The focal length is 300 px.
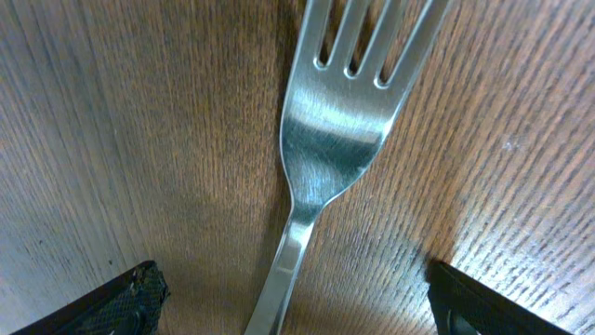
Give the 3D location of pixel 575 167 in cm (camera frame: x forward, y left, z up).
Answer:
(6.9, -6.5, 0.0)

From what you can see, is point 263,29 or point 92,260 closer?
point 263,29

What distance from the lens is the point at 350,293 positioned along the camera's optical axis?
112mm

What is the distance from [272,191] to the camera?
9.4cm

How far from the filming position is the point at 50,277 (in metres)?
0.16

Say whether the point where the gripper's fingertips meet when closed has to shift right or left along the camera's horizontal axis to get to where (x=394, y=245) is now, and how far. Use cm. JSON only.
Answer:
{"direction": "right", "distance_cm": 3.2}

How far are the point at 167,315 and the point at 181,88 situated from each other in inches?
5.00

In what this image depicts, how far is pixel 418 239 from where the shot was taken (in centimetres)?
9.1

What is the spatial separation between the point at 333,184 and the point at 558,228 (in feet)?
0.20

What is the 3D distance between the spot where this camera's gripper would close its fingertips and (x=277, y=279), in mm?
14

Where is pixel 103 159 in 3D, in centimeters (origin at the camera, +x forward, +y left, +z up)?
(10.4, 6.6, 0.2)

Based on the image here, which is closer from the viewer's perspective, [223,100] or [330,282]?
[223,100]

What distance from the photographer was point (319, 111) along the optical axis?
0.239 ft

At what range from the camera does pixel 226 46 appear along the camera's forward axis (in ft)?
0.24

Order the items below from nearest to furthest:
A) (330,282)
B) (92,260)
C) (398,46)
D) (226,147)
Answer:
(398,46) → (226,147) → (330,282) → (92,260)

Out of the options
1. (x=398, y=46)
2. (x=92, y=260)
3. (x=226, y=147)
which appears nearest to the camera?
(x=398, y=46)

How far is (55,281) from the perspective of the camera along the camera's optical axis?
6.45 inches

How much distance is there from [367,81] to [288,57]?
0.063ft

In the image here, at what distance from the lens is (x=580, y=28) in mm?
56

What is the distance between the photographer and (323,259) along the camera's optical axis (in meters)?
0.10

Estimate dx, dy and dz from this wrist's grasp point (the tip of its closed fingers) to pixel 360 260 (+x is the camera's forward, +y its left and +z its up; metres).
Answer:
(0.006, -0.022, 0.003)

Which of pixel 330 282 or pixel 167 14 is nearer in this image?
pixel 167 14

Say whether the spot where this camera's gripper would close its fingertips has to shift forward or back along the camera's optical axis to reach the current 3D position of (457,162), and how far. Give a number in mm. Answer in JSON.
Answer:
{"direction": "back", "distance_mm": 19}

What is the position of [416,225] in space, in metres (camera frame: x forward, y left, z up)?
(0.088, -0.036, -0.017)

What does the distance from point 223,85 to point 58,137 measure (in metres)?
0.07

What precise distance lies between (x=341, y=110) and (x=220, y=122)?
0.113 ft
